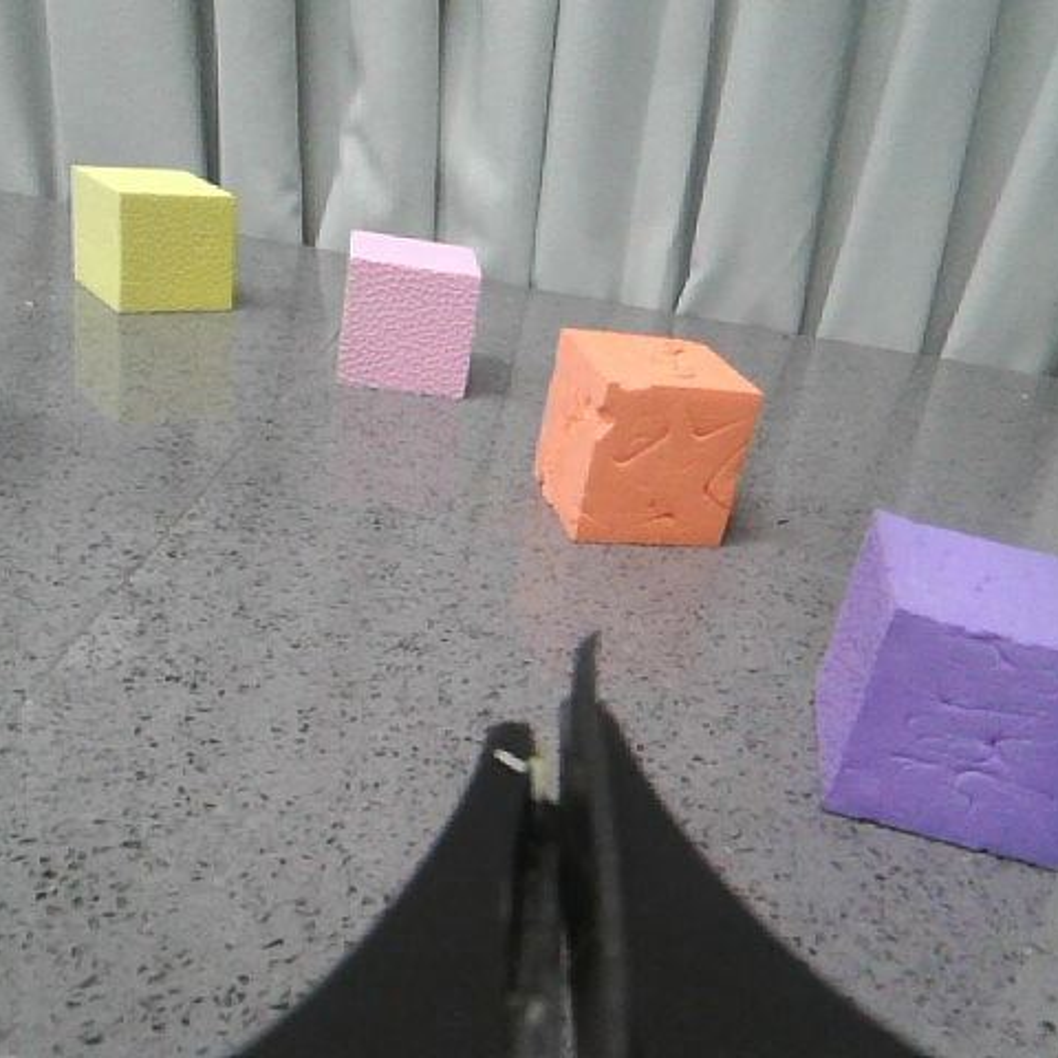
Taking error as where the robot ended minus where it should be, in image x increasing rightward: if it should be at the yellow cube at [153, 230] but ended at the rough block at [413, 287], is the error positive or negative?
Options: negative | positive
positive
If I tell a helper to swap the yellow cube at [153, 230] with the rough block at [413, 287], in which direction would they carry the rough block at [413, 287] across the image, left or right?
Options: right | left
left
